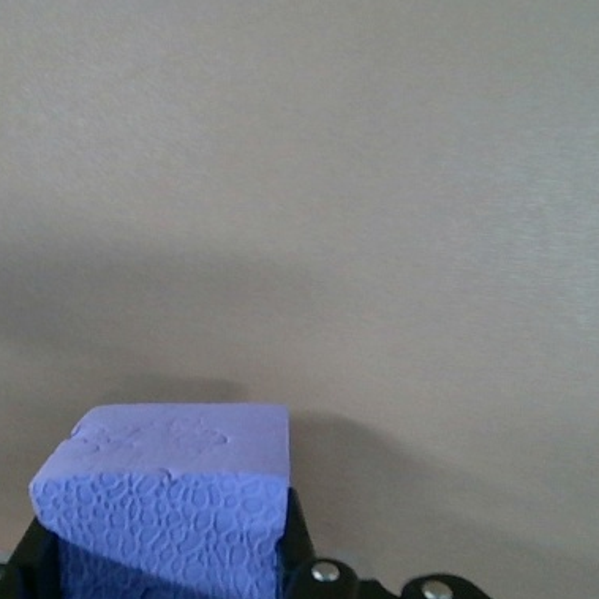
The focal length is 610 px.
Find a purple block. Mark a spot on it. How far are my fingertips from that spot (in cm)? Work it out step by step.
Where the fingertips would meet: pixel (173, 516), depth: about 16.4 cm
Purple block: pixel (163, 497), depth: about 12.6 cm
Ahead = object depth - fingertip depth = 12.6 - 16.4 = -3.8 cm
Right of the fingertips: about 0.0 cm
Down from the fingertips: about -1.8 cm
Total distance = sqrt(ahead^2 + right^2 + down^2) = sqrt((-3.8)^2 + 0.0^2 + (-1.8)^2) = 4.2 cm
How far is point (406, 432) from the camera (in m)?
0.207
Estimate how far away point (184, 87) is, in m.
0.217
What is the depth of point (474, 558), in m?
0.203
